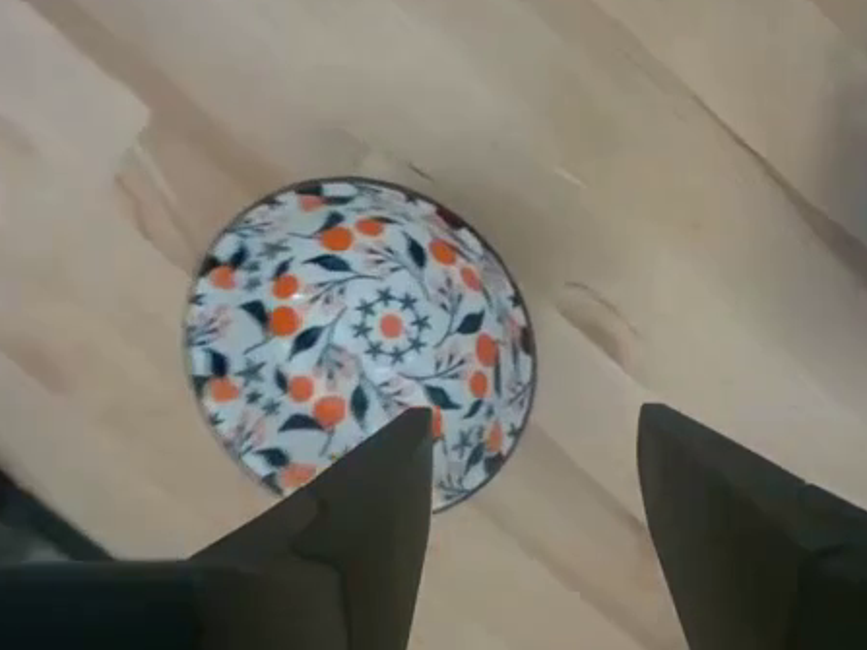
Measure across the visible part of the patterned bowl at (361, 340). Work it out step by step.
Actual size ≈ 11.8 cm
Opposite edges: (187, 321), (536, 359)
Apparent size = √((536 - 187)² + (359 - 321)²) = 351 px
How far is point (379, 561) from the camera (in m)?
0.067
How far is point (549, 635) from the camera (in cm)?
29.2
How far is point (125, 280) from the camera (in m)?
0.270
